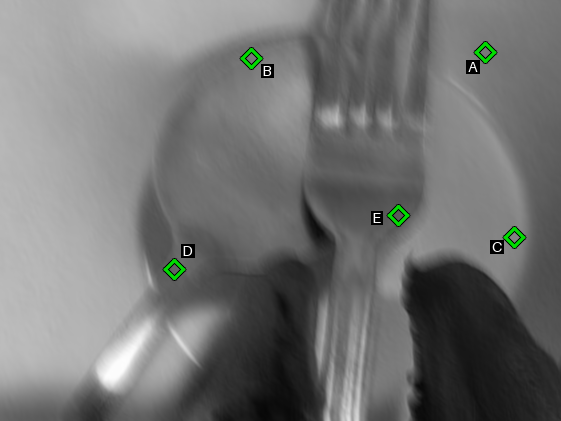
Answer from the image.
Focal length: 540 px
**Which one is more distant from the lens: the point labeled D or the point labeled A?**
The point labeled A

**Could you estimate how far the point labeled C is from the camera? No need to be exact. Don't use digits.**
One hundred thirty-two millimetres

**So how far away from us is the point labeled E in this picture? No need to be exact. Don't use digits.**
One hundred fourteen millimetres

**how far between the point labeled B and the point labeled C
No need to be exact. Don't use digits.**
Seventy-eight millimetres

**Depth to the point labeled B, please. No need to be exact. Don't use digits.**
One hundred thirty-one millimetres

